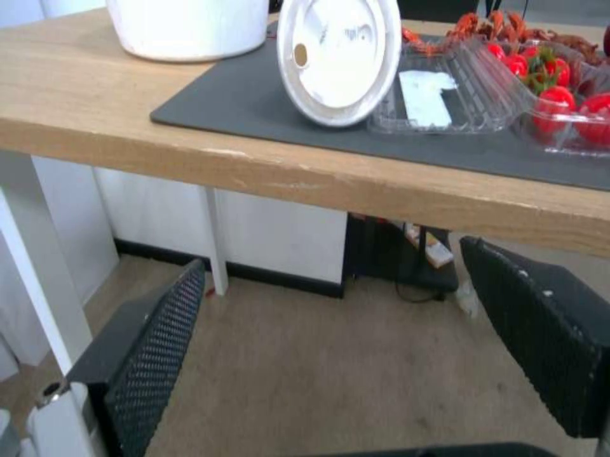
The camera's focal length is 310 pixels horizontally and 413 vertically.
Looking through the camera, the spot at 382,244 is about one hundred twenty-three centimetres away.
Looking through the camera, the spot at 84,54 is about thirty-eight centimetres away.
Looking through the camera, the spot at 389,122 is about twenty-three centimetres away.
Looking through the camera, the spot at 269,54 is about forty centimetres away.
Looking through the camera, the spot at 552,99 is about twenty-three centimetres away.
